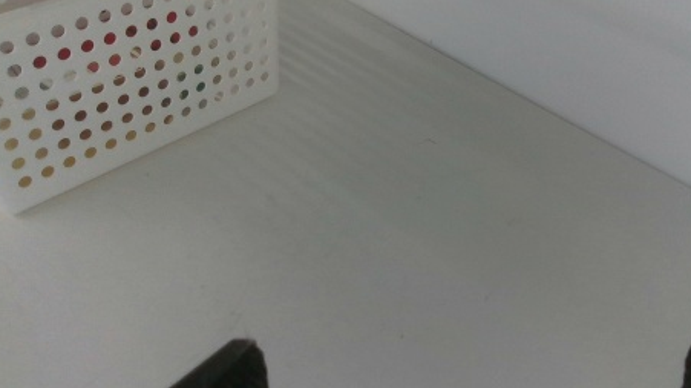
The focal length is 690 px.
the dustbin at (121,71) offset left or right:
Left by 22.5 cm.
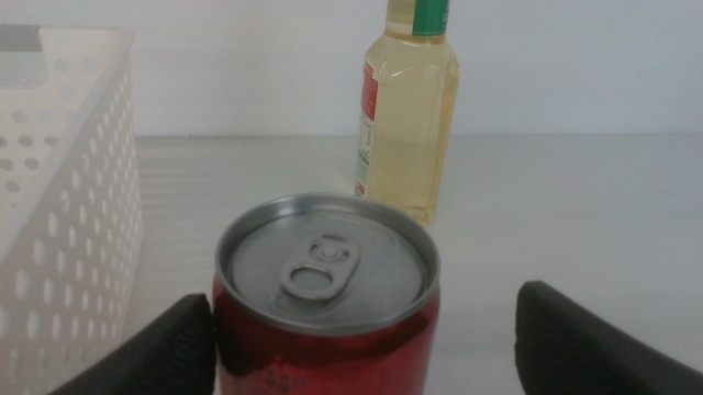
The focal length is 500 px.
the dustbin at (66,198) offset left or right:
Left by 10.5 cm.
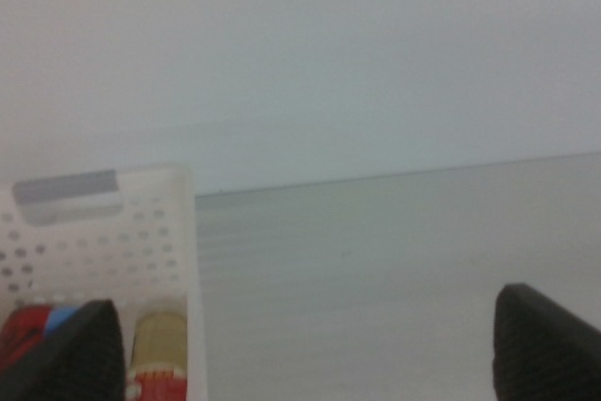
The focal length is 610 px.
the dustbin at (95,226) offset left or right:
Left by 15.2 cm.
